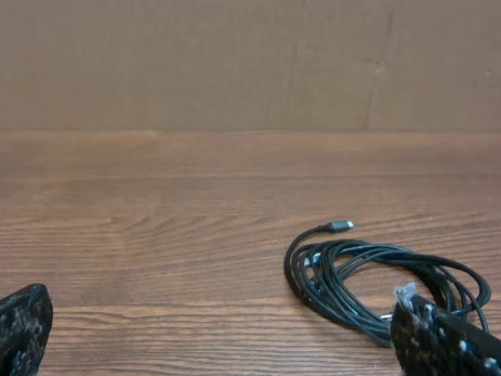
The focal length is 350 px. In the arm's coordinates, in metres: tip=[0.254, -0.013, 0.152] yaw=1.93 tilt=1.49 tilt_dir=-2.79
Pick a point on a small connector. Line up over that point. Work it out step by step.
Small connector: at (341, 225)
Going straight down, the gripper lands: below the picture
Gap right in the picture ≈ 0.132 m
Gap up in the picture ≈ 0.239 m
Picture right, in the arm's axes = (cos(yaw), sin(yaw)) = (cos(1.93), sin(1.93)) = (-0.352, 0.936)
Picture up, in the arm's axes = (-sin(yaw), cos(yaw)) = (-0.936, -0.352)
Move = gap right * picture right + gap up * picture up = 0.132 * (-0.352, 0.936) + 0.239 * (-0.936, -0.352) = (-0.270, 0.039) m
New position = tip + move = (0.254, -0.013) + (-0.270, 0.039) = (-0.016, 0.026) m
Length of the move = sqrt((-0.270)^2 + 0.039^2) = 0.273 m
Already lined up (within 0.02 m)? 0.273 >= 0.02, so no
